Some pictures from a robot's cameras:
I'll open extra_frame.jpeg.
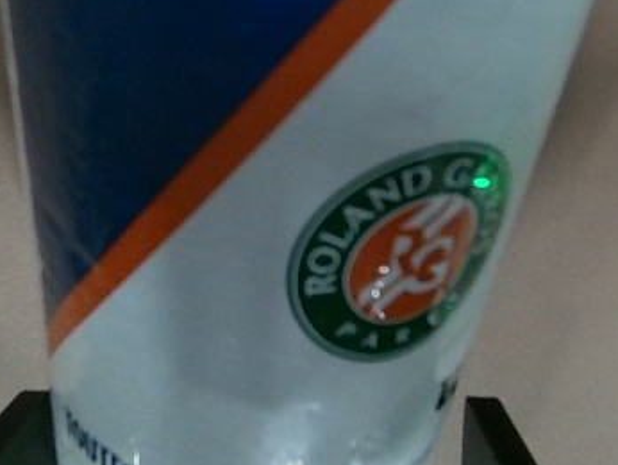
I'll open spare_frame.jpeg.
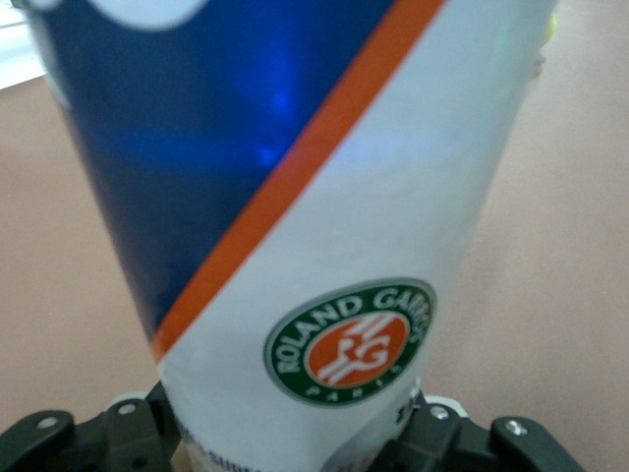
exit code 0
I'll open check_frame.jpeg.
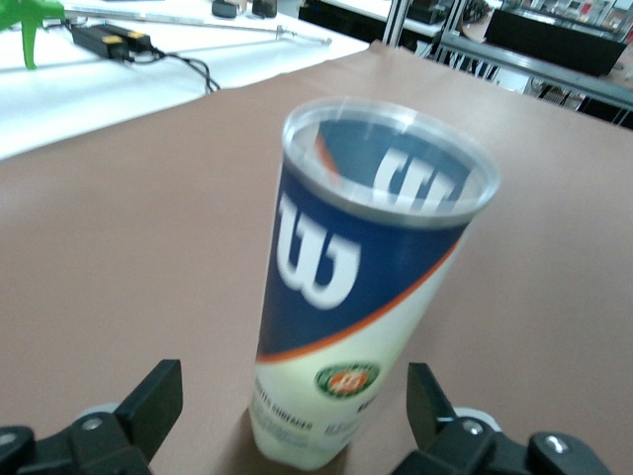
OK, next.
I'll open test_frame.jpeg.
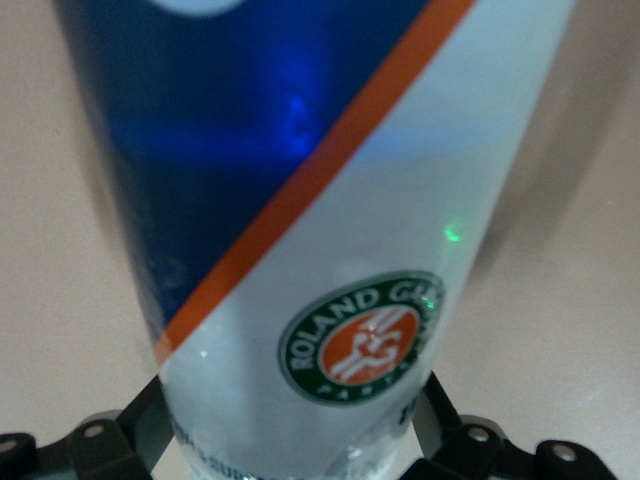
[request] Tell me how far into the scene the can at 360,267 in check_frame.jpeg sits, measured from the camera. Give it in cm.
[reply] around 12.4 centimeters
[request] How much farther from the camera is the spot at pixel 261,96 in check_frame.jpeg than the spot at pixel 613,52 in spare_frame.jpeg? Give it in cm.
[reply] 15.3 centimeters
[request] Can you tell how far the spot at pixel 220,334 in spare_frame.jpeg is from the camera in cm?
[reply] around 7.3 centimeters
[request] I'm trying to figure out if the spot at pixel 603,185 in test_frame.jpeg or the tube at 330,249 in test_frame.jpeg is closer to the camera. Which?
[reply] the tube at 330,249 in test_frame.jpeg
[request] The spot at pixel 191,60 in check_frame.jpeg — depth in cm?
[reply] around 77.1 centimeters
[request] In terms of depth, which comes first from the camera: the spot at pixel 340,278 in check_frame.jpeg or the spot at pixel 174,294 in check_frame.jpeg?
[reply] the spot at pixel 340,278 in check_frame.jpeg
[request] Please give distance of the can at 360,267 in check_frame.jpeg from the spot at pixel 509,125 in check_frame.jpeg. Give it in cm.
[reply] around 87.4 centimeters
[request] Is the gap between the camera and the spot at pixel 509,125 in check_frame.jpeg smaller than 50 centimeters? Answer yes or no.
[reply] no
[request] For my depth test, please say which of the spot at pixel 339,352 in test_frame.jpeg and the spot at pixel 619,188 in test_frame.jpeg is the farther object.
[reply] the spot at pixel 619,188 in test_frame.jpeg
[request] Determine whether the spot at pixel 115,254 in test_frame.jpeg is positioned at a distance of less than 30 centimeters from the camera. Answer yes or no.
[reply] yes
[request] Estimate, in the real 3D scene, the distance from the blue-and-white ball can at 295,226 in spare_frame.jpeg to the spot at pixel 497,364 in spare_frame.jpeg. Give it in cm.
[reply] around 17.3 centimeters
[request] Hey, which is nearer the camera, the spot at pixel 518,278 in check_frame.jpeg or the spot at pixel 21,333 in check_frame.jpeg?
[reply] the spot at pixel 21,333 in check_frame.jpeg
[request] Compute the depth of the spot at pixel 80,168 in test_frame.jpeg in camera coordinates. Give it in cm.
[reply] around 11.8 centimeters
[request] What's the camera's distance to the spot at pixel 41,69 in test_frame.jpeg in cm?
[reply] around 10.1 centimeters
